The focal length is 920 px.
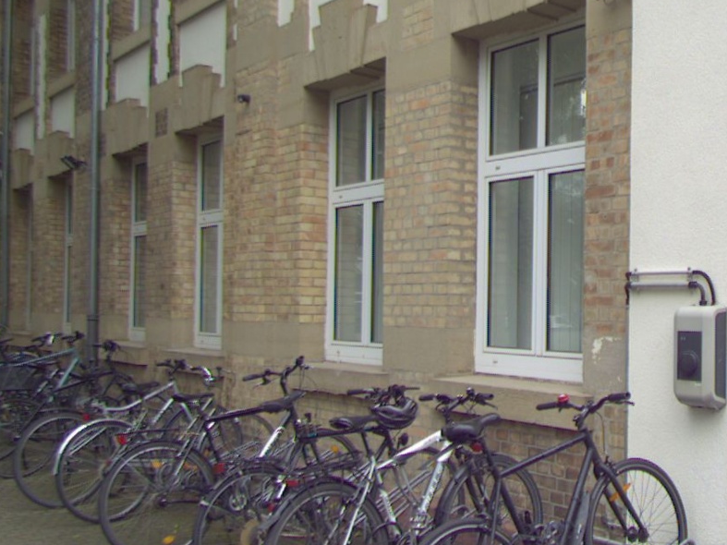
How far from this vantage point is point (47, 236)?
14825 millimetres

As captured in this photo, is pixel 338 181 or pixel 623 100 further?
pixel 338 181

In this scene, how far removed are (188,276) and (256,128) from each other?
2584 mm

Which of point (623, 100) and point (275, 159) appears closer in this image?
point (623, 100)

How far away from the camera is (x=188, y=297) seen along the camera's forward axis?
10669 millimetres

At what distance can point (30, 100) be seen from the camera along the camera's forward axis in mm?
15612

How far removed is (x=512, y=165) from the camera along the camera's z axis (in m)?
6.19

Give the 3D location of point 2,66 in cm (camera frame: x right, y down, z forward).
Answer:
(-596, -334, 1693)

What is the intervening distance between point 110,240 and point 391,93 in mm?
6426

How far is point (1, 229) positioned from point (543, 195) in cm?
1280

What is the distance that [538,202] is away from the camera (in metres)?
5.91

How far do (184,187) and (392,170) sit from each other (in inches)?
169

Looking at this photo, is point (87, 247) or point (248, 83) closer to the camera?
point (248, 83)

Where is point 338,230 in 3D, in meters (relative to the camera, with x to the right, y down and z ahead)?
(-0.20, -0.35, 8.14)

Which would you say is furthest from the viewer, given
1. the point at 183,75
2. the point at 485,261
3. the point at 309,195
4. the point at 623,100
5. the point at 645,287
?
the point at 183,75

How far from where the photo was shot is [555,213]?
230 inches

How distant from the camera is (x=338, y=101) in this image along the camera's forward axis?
8265mm

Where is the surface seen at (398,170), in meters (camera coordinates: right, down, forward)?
(0.27, -0.73, 6.85)

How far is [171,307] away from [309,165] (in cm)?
314

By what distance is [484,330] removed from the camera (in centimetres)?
640

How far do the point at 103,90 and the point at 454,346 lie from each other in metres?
7.93

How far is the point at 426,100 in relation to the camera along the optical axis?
6.58m

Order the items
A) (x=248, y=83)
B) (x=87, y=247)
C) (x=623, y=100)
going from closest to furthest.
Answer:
(x=623, y=100), (x=248, y=83), (x=87, y=247)
